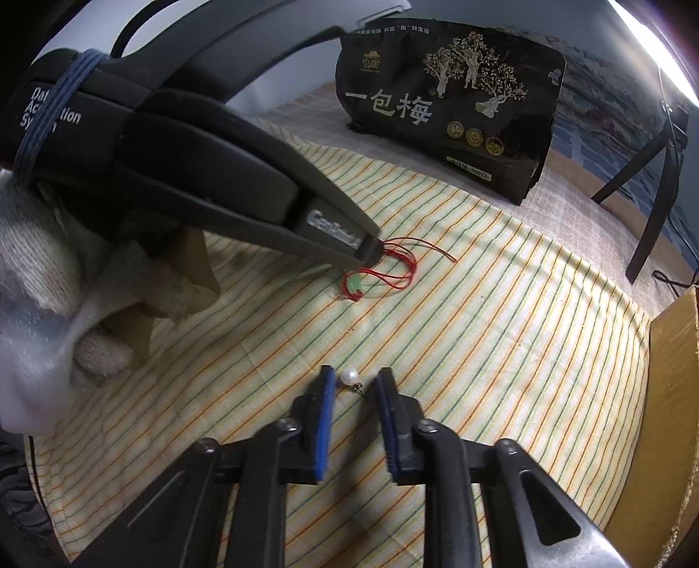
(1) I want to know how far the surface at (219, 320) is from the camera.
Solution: 143 mm
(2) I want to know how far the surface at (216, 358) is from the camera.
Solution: 130 mm
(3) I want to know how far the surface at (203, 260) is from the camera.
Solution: 85 mm
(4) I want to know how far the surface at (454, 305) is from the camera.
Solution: 142 mm
